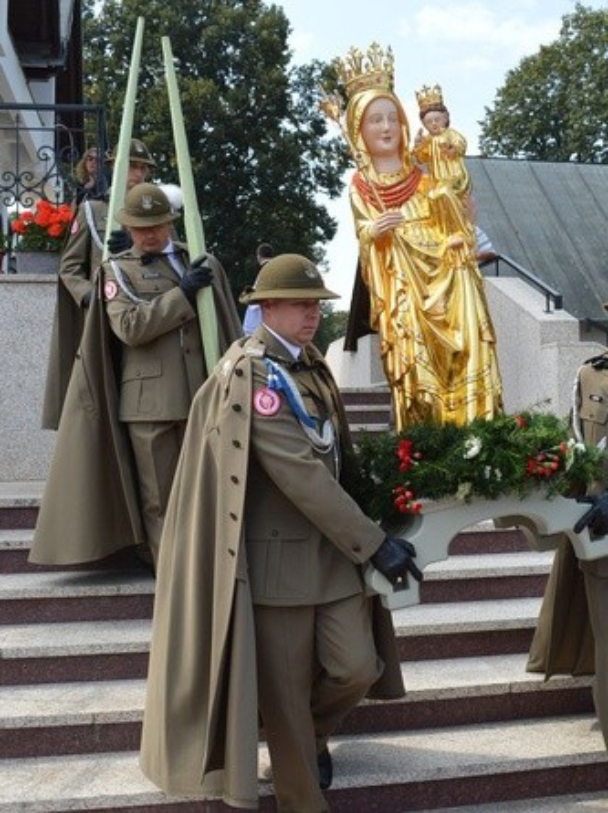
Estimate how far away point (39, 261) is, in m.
8.906
